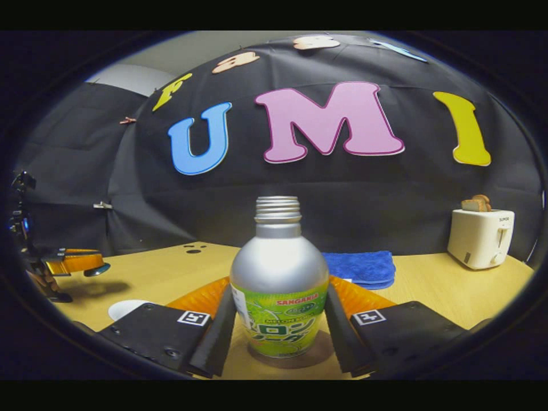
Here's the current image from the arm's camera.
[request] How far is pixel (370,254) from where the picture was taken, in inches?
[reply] 15.3
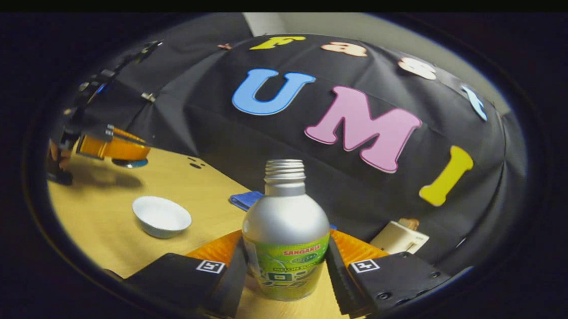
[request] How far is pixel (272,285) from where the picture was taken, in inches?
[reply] 3.5
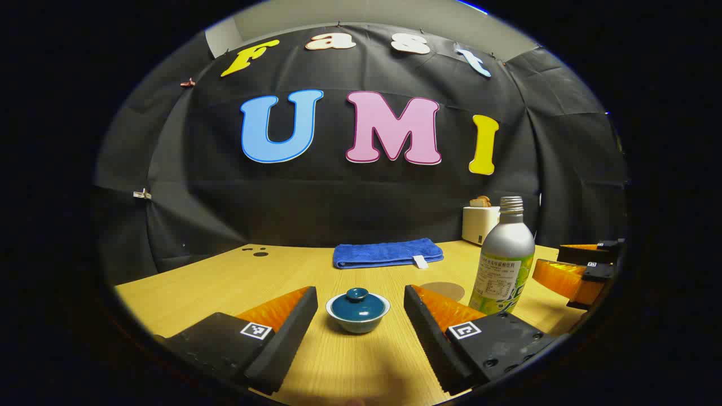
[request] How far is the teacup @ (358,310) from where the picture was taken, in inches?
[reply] 7.1
